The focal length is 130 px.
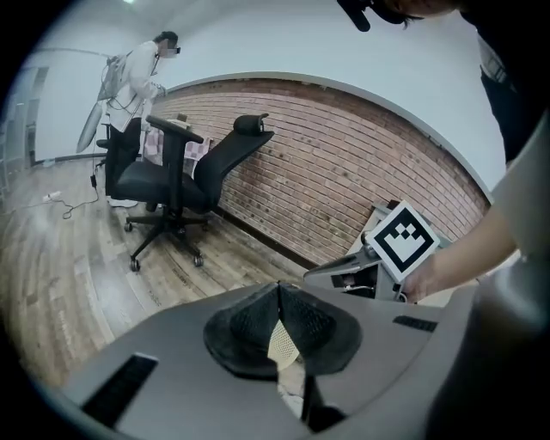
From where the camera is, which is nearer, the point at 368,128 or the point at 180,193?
the point at 180,193

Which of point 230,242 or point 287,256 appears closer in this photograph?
point 230,242

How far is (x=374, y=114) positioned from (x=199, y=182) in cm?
134.0

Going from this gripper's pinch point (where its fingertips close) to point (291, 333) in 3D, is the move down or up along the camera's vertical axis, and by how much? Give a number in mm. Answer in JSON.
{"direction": "down", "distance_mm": 37}

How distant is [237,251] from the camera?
39.29 inches

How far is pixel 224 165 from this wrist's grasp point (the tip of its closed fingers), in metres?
0.756

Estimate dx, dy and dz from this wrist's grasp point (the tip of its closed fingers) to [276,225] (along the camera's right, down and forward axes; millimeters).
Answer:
(-8, 13, 1029)

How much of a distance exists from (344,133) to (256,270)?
1174 mm

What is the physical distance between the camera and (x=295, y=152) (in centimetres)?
93.6

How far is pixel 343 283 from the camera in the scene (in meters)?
0.159

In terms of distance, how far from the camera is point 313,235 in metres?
1.035

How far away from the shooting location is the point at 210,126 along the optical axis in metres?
1.171

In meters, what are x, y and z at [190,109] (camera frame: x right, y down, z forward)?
(-1.138, -1.440, 1.232)

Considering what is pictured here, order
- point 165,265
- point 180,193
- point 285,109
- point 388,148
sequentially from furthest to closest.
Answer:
point 285,109 > point 388,148 > point 165,265 > point 180,193

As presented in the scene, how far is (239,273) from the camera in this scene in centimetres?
81.4

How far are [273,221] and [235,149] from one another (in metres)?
0.652

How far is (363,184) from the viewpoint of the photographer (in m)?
0.811

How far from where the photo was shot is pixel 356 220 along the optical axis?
0.882 meters

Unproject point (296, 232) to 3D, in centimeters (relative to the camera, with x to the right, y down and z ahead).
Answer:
(16.6, 12.2, 108.3)

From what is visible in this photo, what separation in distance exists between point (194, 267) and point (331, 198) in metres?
1.046

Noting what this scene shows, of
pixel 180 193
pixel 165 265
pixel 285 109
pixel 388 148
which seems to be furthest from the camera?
pixel 285 109

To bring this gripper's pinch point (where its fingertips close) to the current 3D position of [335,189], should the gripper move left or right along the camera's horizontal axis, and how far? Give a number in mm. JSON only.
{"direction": "right", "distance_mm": 425}

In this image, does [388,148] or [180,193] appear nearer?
[180,193]

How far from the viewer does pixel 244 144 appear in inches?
29.46

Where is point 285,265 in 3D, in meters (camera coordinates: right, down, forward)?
(0.080, 0.400, 1.064)

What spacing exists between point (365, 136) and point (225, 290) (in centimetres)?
135.9

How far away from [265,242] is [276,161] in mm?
731
